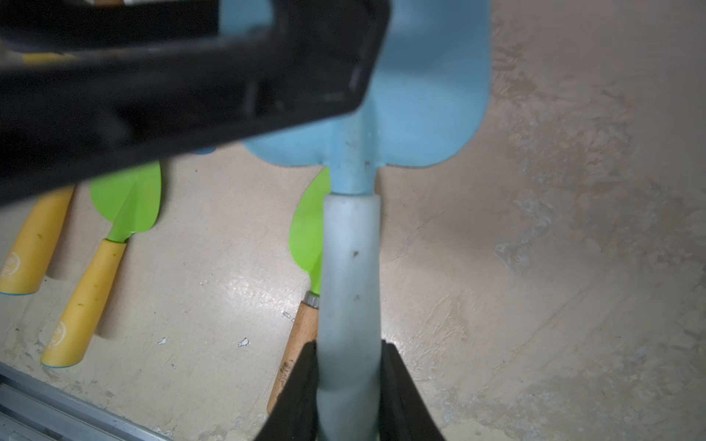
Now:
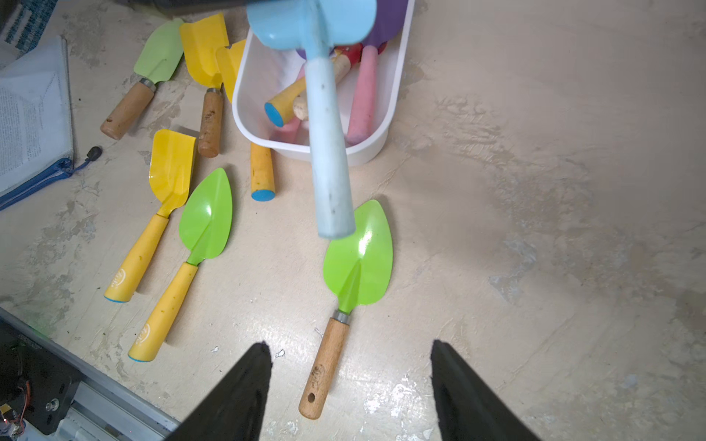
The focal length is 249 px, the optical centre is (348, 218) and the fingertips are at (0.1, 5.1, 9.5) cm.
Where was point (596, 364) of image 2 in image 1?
[605, 338]
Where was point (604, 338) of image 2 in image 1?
[618, 309]
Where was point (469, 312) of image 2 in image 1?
[468, 286]
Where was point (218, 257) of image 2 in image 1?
[151, 230]
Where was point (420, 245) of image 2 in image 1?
[412, 208]
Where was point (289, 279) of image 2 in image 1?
[247, 255]
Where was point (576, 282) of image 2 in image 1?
[595, 247]
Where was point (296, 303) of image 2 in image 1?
[258, 283]
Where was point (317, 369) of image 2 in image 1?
[287, 365]
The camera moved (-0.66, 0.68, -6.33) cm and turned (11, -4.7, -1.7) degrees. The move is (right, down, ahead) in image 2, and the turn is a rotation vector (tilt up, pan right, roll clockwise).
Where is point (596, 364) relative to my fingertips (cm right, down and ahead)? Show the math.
In image 1: (605, 338)
Lens distortion: small
Without the rotation = (605, 338) rotated by (-11, 4.7, 1.7) degrees = (687, 432)
Parallax in x = 687 - 596 = 91 px
Pixels from centre = 687 - 348 = 339 px
Depth = (focal length * move right - pixels from centre * move ahead) / parallax = (249 * (-0.66) - 339 * (-6.33)) / 91 = (-164.34 - (-2145.87)) / 91 = 1981.53 / 91 = 21.8 cm
Right of the camera: about 21.8 cm
Down from the camera: about 12.0 cm
From the fingertips = (right, down, depth) - fingertips = (21.8, 12.0, 21.8) - (0.1, 5.1, 9.5) = (21.7, 6.9, 12.3) cm
Between the fingers? no
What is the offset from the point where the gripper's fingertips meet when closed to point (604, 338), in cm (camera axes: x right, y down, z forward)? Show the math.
In image 1: (618, 309)
Lens distortion: small
Without the rotation = (618, 309) rotated by (-11, 4.7, 1.7) degrees = (697, 393)
Parallax in x = 697 - 604 = 93 px
Pixels from centre = 697 - 348 = 349 px
Depth = (focal length * move right - pixels from centre * move ahead) / parallax = (249 * (-0.66) - 349 * (-6.33)) / 93 = (-164.34 - (-2209.17)) / 93 = 2044.83 / 93 = 22.0 cm
Right of the camera: about 22.7 cm
Down from the camera: about 9.9 cm
From the fingertips = (right, down, depth) - fingertips = (22.7, 9.9, 22.0) - (0.1, 5.1, 9.5) = (22.6, 4.8, 12.5) cm
Between the fingers? no
